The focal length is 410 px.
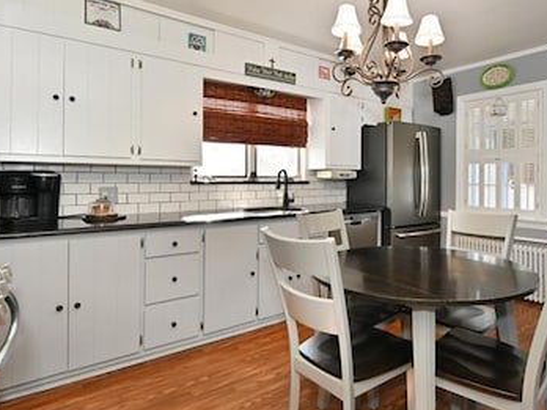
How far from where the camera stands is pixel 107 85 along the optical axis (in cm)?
301

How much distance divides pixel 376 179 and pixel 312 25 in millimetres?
1613

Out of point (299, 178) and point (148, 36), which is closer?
point (148, 36)

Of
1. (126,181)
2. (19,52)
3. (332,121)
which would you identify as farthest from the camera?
(332,121)

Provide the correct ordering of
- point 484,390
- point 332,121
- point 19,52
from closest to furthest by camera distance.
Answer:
1. point 484,390
2. point 19,52
3. point 332,121

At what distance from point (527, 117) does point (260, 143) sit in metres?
2.62

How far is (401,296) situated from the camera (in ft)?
4.58

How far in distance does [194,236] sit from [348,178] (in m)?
2.05

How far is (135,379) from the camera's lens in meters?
2.56

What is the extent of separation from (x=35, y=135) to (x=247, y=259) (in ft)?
5.16

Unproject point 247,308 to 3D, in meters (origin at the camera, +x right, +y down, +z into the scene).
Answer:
(-0.18, 0.81, 3.22)

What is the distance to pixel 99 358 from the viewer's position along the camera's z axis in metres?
2.61

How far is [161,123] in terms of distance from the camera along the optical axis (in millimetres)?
3195

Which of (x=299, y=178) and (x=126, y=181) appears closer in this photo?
(x=126, y=181)

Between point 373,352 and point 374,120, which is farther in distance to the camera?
point 374,120

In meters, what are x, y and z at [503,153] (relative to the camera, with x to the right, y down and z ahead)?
(2.38, -0.53, 3.94)

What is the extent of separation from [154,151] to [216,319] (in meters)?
1.31

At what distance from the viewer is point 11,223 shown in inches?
105

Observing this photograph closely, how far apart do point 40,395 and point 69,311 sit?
1.51 feet

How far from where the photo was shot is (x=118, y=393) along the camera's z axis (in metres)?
2.40

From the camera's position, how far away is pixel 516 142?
3.83 m

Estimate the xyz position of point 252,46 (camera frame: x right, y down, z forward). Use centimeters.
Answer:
(-15, -136, 365)

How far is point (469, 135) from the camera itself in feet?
14.0
